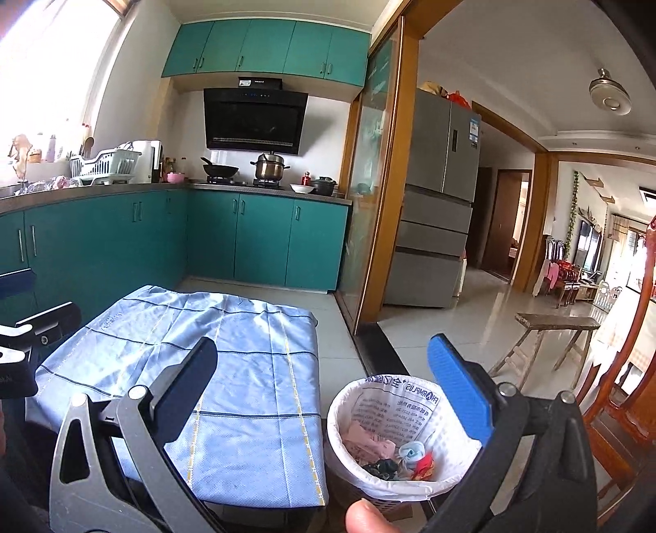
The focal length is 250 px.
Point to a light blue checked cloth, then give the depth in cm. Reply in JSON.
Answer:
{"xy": [230, 369], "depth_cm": 41.2}

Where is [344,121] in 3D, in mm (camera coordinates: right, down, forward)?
(195, -1424, 2200)

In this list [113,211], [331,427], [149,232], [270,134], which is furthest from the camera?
[270,134]

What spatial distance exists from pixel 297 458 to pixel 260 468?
0.174ft

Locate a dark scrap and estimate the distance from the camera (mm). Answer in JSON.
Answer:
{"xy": [379, 468], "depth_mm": 315}

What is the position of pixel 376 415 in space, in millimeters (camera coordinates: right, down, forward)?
(112, 323, 468)

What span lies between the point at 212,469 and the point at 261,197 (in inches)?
71.15

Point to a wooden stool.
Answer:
[557,322]

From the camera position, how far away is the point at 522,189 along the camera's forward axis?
12.228ft

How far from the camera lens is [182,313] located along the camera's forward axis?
559mm

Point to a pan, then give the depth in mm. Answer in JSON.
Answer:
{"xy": [219, 169], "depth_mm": 1848}

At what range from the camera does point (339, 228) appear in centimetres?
196.5

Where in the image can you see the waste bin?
(414,488)

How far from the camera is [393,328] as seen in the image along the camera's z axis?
1.70m

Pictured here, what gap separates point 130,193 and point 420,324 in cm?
206.8

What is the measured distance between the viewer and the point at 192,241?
1.82 m

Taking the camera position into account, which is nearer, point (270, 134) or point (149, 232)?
point (149, 232)

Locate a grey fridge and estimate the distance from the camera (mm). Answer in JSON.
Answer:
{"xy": [439, 205], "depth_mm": 1833}

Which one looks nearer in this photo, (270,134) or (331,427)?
(331,427)

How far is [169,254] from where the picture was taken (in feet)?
4.98

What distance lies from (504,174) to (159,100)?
211.54 inches

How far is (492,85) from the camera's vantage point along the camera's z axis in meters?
2.12

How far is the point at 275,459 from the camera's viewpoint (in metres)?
0.25
